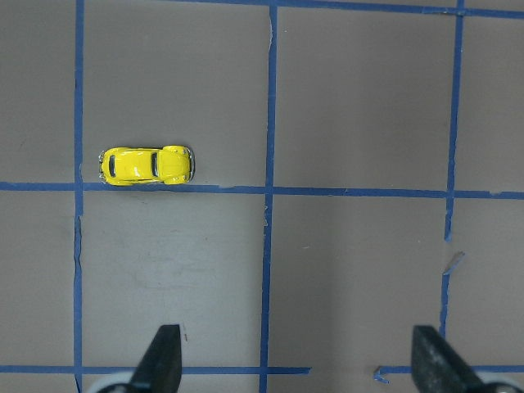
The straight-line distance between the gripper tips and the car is 33.5 cm.
